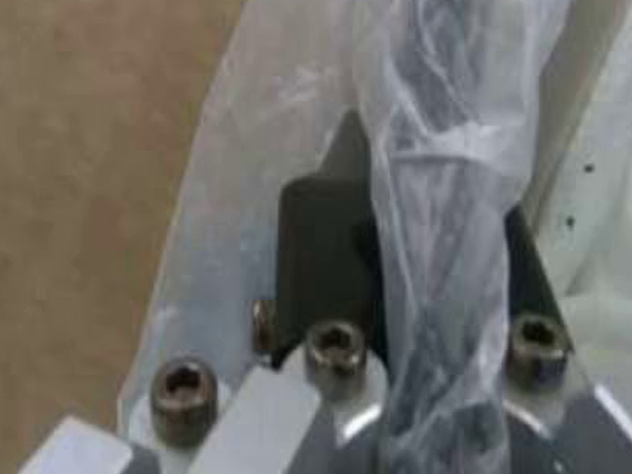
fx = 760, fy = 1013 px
Prompt: What is the distance between the camera and the surface at (10, 118)?
Response: Depth: 39 centimetres.

Prompt: I'd like the distance from the camera to the surface at (36, 300).
Response: Roughly 38 centimetres from the viewpoint.

Prompt: Report the depth value at the surface at (117, 81).
Response: Its depth is about 41 centimetres.

Prompt: The surface at (36, 300) to the surface at (154, 101), how far?
Response: It comes to 10 centimetres.

Prompt: How far into the scene is the surface at (145, 205), counting from the camera?
Response: It's roughly 40 centimetres from the lens.

Prompt: What distance is the surface at (154, 101) from the camera at?
Response: The surface at (154, 101) sits about 41 centimetres away.

